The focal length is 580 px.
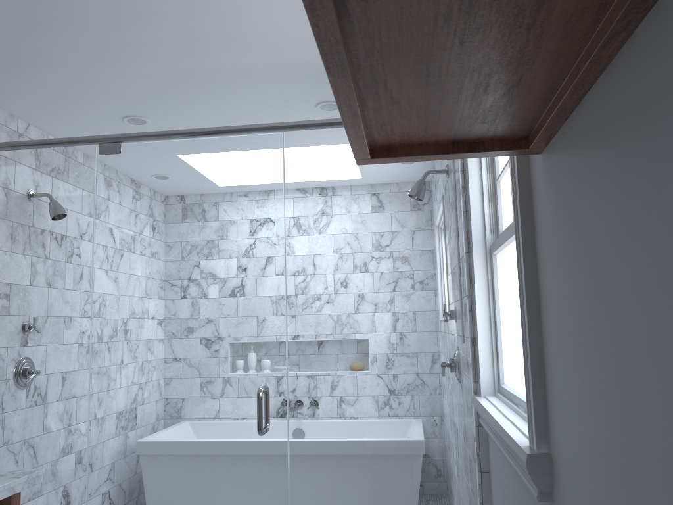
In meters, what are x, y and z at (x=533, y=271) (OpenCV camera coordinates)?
(0.41, 0.04, 1.21)

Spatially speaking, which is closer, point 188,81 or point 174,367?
point 188,81

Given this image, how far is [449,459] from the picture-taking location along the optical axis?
222 inches

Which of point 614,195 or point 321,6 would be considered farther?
point 614,195

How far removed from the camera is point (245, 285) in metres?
6.80

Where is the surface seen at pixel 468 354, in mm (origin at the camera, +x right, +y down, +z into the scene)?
(1093, 842, 4834)

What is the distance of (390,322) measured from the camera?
21.9ft

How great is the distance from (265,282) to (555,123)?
6.01 metres

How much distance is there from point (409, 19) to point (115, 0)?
1752 millimetres

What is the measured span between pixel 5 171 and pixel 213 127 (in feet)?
15.6

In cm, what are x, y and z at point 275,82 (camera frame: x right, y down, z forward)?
(-29, -80, 276)

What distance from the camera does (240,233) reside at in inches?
283

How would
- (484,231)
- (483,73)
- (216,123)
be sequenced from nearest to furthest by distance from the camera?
(483,73) < (484,231) < (216,123)

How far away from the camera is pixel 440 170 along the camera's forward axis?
6.34 meters

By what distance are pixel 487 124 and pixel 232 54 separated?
1.73 meters

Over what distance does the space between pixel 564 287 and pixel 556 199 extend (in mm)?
155

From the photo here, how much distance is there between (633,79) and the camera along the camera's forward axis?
0.67 meters

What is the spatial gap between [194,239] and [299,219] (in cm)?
131

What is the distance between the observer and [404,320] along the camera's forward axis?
6.71 m

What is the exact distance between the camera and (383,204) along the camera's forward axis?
296 inches

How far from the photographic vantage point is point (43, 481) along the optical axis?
4739mm

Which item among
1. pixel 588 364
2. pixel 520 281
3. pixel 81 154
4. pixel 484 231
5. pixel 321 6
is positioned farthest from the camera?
pixel 81 154

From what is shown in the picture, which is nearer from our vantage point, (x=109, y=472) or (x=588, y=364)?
(x=588, y=364)
